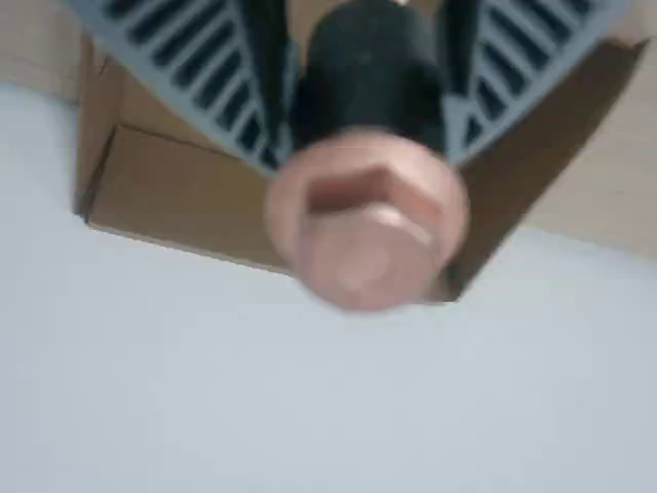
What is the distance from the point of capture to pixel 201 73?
0.101 m

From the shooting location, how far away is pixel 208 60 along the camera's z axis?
0.101 metres

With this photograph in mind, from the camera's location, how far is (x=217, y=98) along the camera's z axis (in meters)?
0.108

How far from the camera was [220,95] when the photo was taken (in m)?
0.109

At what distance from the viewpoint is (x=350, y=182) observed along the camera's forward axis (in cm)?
10.2

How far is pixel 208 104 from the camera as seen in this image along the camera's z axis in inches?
4.27

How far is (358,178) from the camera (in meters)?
0.101
